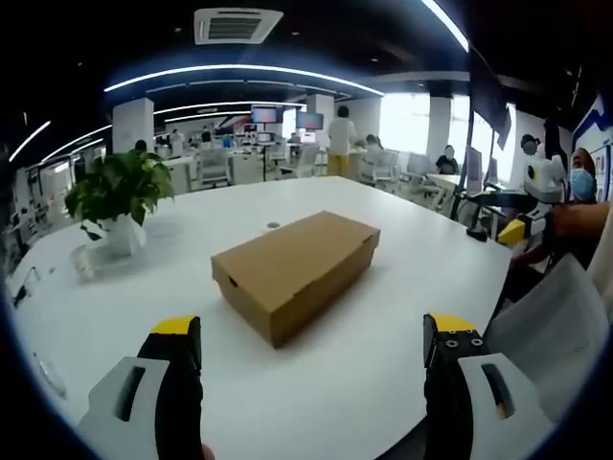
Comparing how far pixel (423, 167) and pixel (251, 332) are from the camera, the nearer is pixel (251, 332).
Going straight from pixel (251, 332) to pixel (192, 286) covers 17 centimetres.
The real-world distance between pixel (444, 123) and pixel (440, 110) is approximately 35 centimetres.
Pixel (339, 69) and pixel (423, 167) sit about 298 centimetres from each other.
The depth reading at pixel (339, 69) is 361 centimetres.
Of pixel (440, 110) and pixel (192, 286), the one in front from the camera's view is pixel (192, 286).
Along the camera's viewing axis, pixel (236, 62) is 273 centimetres out.
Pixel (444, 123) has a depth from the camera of 365 centimetres.
